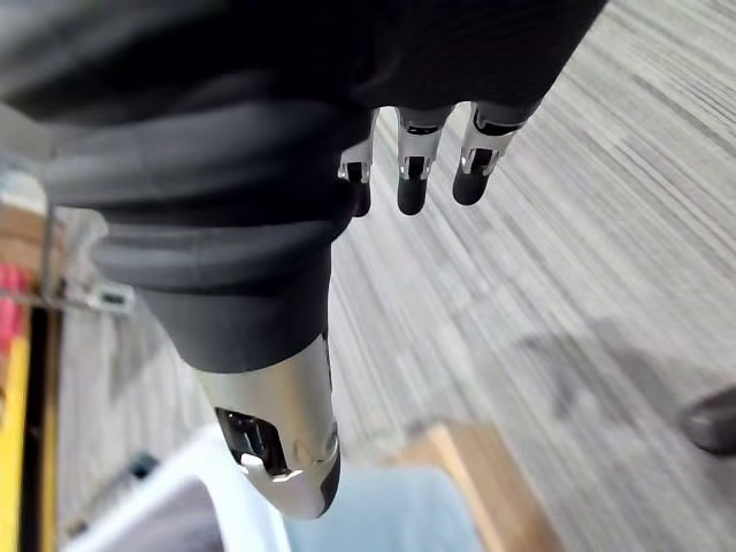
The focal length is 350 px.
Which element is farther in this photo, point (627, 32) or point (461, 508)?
point (627, 32)

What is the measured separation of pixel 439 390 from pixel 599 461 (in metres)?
0.249

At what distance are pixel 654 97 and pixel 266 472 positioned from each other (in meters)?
0.760

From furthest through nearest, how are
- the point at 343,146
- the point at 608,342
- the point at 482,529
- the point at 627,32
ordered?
the point at 627,32
the point at 608,342
the point at 482,529
the point at 343,146

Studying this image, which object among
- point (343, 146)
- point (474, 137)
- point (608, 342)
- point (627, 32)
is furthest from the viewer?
point (627, 32)

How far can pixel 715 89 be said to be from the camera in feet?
1.636

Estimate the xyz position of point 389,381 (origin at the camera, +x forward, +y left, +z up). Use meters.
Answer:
(0.705, -0.060, -0.190)

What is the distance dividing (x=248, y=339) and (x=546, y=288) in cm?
60.7

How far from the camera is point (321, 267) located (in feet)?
0.204

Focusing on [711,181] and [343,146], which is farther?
[711,181]

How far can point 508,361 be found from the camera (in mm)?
578

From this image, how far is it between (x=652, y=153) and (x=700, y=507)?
0.490 m

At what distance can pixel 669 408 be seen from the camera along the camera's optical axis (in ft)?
1.471

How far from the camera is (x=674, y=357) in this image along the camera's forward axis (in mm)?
458

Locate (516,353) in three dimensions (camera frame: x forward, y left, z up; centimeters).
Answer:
(57.3, -25.9, -10.9)

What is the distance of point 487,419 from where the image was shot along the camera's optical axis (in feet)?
1.891

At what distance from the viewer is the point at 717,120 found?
490 millimetres

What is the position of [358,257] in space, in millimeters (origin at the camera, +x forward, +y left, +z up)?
(836, 4, 74)

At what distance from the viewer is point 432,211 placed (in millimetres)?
737

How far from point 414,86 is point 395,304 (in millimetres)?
680

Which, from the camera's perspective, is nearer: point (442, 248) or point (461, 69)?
point (461, 69)

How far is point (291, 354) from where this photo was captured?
0.061 meters

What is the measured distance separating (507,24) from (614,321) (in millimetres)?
570
